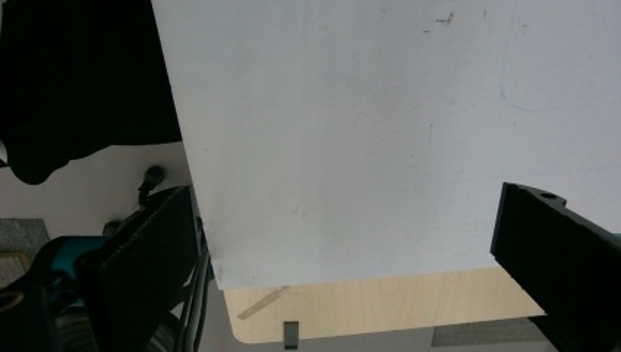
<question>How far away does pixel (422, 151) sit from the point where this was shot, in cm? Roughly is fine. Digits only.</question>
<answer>32</answer>
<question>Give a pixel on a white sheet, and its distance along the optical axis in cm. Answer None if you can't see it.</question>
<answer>(352, 110), 30 cm</answer>
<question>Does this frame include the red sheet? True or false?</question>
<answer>false</answer>
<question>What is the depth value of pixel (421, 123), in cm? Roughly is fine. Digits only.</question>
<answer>31</answer>
